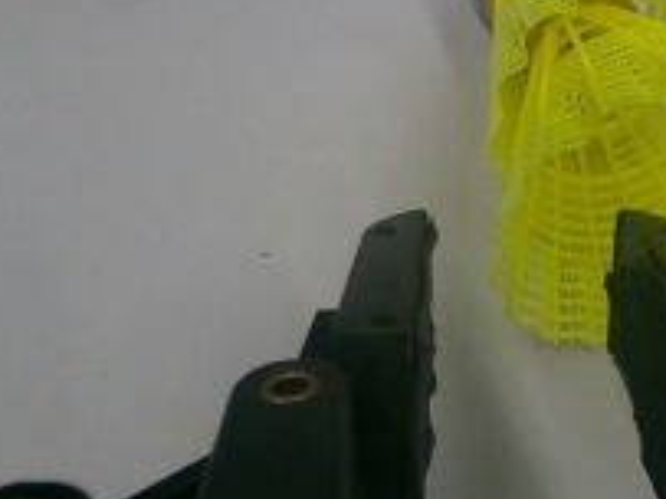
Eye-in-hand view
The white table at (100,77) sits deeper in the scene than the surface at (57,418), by 4 centimetres.
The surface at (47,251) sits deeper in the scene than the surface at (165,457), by 2 centimetres.
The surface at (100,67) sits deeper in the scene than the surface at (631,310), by 9 centimetres.
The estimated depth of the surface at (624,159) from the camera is 14 centimetres.
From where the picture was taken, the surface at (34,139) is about 17 centimetres away.
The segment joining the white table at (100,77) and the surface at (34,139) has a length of 2 centimetres.
